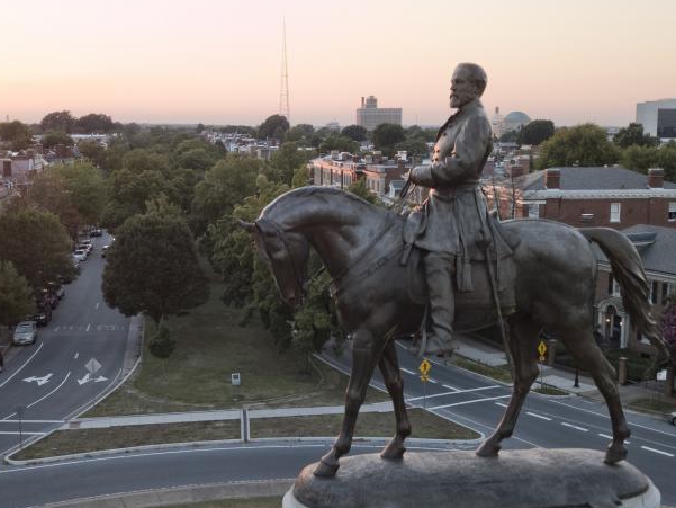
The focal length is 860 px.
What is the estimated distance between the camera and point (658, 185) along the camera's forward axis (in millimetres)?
68823

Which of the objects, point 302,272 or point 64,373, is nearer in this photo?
point 302,272

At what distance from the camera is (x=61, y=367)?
50.3 metres

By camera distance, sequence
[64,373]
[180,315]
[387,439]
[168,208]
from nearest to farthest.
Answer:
[387,439], [64,373], [180,315], [168,208]

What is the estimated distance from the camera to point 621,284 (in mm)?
15689

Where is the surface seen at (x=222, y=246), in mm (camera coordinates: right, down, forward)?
(-8238, -564, 60673)

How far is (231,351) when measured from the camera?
5468 cm

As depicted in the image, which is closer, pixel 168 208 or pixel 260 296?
pixel 260 296

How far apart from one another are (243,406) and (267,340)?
57.5 ft

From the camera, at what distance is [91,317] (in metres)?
67.5

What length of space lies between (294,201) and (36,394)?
3396 cm

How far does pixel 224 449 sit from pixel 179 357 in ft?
68.9

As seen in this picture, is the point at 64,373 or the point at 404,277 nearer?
the point at 404,277

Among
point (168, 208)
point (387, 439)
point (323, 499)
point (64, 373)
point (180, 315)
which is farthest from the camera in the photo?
point (168, 208)

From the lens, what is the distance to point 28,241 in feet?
210

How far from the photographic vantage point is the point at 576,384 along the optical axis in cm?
4522

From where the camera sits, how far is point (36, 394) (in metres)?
43.6

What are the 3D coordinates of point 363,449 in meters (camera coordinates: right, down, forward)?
(0.97, 7.38, 32.38)

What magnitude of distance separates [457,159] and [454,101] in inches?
50.3

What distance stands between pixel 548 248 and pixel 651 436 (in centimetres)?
2546

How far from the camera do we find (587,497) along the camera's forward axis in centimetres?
1440

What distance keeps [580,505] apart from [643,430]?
26.0 meters

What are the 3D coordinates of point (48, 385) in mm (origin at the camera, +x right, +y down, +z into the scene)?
(-15813, 7203, 45684)
